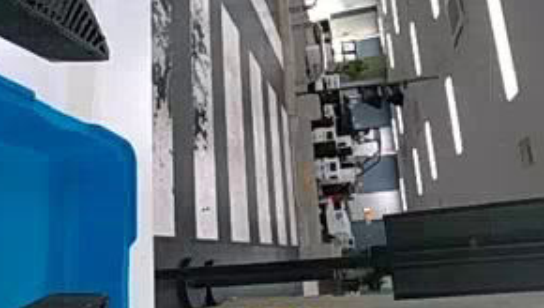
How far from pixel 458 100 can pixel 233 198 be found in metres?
3.27

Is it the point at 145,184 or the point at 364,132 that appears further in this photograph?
the point at 364,132

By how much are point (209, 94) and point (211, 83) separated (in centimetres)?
12.8

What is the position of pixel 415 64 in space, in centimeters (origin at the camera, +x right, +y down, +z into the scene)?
(222.3, -138.1, 648.5)

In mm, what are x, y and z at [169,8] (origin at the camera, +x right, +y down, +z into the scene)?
(-694, -981, 2772)

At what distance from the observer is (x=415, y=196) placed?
6.43m

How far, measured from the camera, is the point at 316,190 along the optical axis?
6.79 metres

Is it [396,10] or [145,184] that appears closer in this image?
[145,184]

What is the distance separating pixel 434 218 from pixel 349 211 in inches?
206.61

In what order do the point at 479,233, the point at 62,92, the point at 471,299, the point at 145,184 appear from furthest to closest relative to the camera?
1. the point at 471,299
2. the point at 479,233
3. the point at 145,184
4. the point at 62,92

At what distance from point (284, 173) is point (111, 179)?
17.871 ft

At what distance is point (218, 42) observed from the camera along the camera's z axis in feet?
12.28

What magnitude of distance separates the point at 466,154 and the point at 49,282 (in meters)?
5.25

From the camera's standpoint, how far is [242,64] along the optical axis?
174.29 inches

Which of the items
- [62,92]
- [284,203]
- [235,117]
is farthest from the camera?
[284,203]

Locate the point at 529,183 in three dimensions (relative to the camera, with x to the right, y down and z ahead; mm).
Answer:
(2272, 260, 3648)

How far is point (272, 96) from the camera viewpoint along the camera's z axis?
228.16 inches

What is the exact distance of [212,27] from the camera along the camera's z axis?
3.64 metres

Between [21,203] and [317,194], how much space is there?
655.6cm

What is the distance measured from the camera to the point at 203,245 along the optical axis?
284.3 cm

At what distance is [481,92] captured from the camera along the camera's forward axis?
455.4 cm

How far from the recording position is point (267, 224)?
467.5 cm

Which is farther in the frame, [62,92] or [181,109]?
[181,109]
